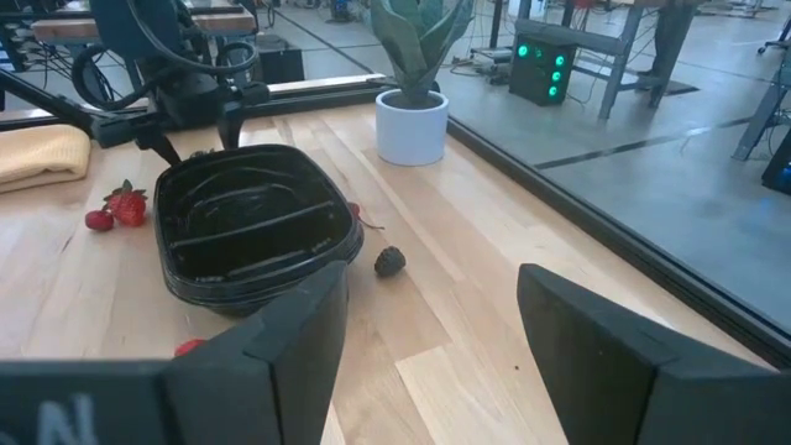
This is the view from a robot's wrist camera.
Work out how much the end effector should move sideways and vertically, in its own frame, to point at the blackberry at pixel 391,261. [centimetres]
The gripper should go 1.3 centimetres to the left and 10.0 centimetres down.
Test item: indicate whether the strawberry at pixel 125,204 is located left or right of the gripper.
Left, as far as I can tell.
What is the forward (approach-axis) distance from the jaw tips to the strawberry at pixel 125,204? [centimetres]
It's 28.7 centimetres.
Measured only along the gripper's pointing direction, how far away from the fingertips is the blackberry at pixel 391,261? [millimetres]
The blackberry at pixel 391,261: 218 millimetres.
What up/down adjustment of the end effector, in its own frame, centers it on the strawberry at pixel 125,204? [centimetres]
The up/down offset of the strawberry at pixel 125,204 from the tool axis, in the gripper's frame, is 7.1 centimetres down.
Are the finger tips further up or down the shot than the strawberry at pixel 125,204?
In the shot, the finger tips appear further down.
